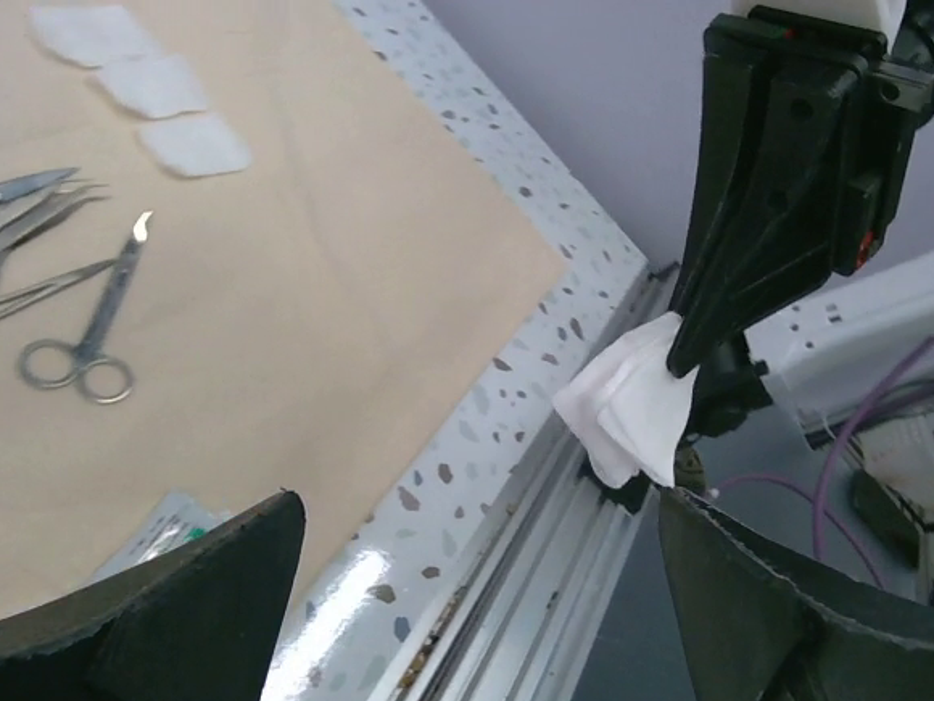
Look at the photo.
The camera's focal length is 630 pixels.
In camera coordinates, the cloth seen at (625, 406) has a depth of 25.6 cm.
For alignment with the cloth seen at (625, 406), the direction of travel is right.
